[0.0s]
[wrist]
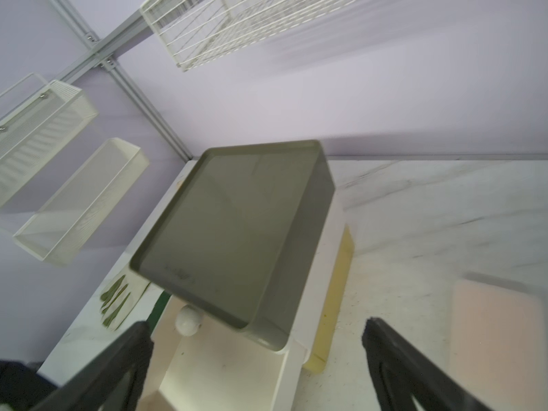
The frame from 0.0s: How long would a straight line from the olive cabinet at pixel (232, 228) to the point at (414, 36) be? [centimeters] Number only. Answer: 35.6
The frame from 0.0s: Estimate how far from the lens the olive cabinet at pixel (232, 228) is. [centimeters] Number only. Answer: 25.0
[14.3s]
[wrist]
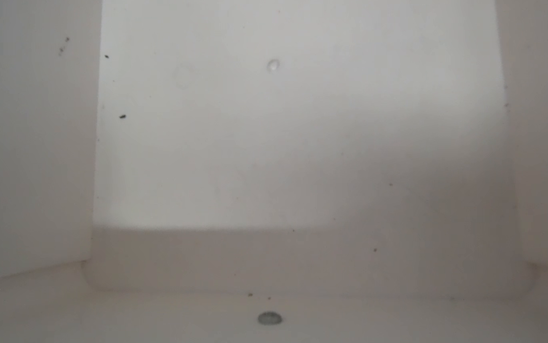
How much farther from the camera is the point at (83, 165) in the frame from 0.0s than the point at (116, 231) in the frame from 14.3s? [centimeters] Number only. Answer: 47.0
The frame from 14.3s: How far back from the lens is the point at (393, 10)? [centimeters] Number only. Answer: 12.3
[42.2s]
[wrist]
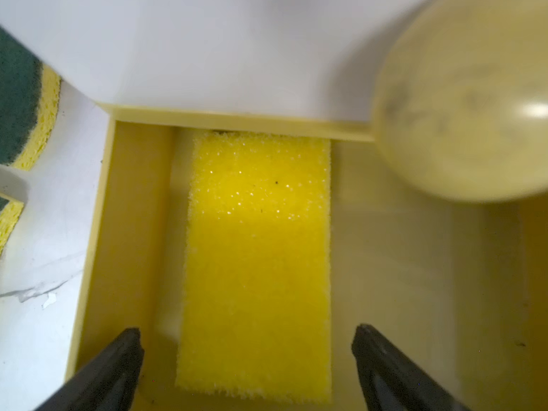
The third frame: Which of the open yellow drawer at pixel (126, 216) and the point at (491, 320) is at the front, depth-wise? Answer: open yellow drawer at pixel (126, 216)
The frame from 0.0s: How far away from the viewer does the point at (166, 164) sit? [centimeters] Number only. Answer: 82.6
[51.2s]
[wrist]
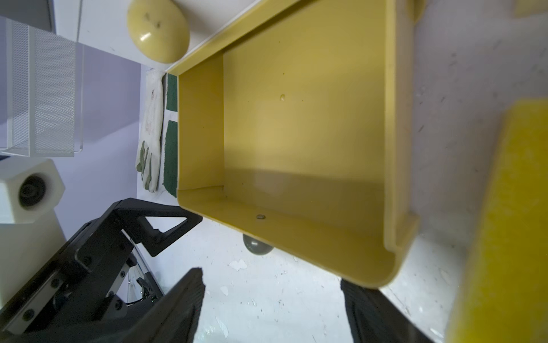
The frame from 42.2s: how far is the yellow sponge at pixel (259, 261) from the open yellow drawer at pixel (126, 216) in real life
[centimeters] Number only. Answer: 6.2
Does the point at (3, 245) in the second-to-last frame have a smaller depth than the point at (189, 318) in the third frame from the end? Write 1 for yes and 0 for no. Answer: 0
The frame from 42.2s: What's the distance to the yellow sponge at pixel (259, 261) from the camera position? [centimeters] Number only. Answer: 11.3
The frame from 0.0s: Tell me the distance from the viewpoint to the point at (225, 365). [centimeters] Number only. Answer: 30.0
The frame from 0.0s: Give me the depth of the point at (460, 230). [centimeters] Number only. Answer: 36.1
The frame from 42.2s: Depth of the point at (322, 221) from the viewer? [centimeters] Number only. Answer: 11.7
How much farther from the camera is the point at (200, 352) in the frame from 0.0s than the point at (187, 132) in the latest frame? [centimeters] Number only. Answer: 12.3
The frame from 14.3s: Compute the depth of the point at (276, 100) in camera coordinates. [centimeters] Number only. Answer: 12.5
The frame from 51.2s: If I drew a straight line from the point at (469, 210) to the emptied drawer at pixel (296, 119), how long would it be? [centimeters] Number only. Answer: 11.8
